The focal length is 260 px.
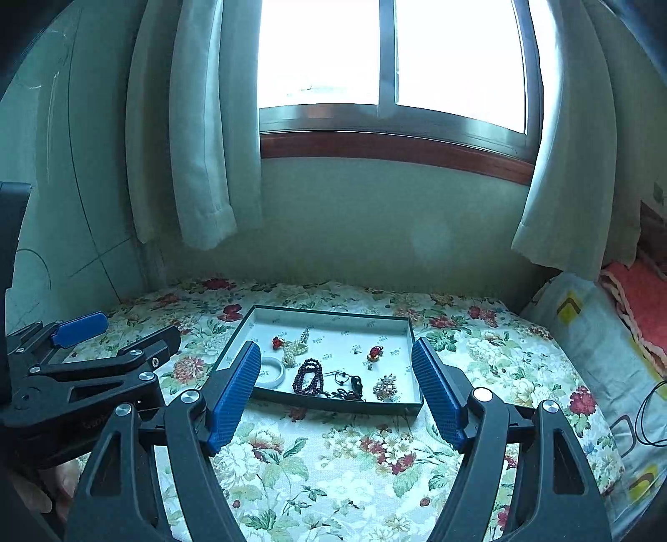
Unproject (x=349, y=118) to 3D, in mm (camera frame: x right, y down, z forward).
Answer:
(36, -485, 663)

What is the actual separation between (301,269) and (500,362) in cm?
58.1

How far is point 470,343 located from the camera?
1.550 ft

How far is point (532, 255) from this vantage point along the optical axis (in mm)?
505

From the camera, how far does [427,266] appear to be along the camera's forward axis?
0.719 meters

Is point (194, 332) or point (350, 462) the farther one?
point (194, 332)

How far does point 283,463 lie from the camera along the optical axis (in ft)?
0.865

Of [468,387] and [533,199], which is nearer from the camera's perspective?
[468,387]

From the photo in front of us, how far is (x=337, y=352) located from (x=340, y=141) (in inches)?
19.84

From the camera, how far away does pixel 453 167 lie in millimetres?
589

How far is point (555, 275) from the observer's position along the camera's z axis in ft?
1.942

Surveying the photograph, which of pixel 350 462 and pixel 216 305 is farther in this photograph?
pixel 216 305

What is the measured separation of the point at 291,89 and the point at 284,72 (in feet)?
0.232

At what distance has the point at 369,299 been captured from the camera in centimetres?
63.3

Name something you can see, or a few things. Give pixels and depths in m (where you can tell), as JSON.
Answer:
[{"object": "dark red bead string", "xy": [309, 377]}, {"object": "pearl string", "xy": [295, 346]}, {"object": "white bangle", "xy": [273, 372]}, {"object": "plastic bag", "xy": [584, 334]}, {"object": "gold brooch", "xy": [386, 387], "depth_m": 0.380}, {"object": "black cable", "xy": [650, 417]}]

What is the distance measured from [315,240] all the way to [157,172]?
518 mm

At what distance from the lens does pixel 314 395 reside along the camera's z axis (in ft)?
1.208

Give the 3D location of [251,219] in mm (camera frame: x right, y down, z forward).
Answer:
(-220, -151, 618)
